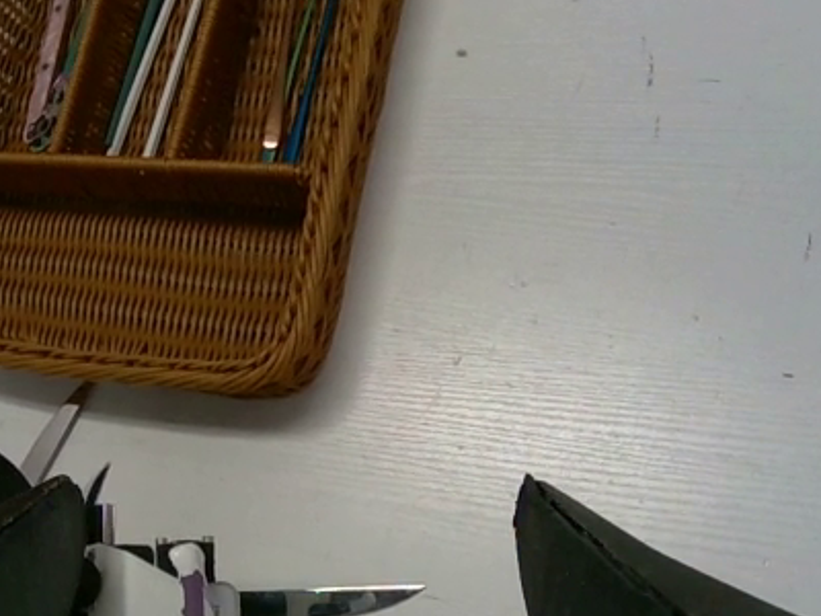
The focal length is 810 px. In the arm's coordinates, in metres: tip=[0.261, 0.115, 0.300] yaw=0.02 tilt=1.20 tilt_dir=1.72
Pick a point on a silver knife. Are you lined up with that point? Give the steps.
Silver knife: pixel (335, 600)
Where the gripper would land if lowered vertically: (487, 592)
Error right in the picture ≈ -0.081 m
Error up in the picture ≈ -0.003 m
Picture right, in the arm's axes = (cos(yaw), sin(yaw)) = (cos(0.02), sin(0.02)) = (1.000, 0.020)
Picture up, in the arm's axes = (-sin(yaw), cos(yaw)) = (-0.020, 1.000)
Move = error right × picture right + error up × picture up = -0.081 × (1.000, 0.020) + (-0.003) × (-0.020, 1.000) = (-0.081, -0.005) m
Goal = tip + move = (0.261, 0.115) + (-0.081, -0.005) = (0.180, 0.110) m
Length of the move = √((-0.081)² + (-0.005)²) = 0.081 m
Lined up (within 0.02 m)? 0.081 ≥ 0.02, so no
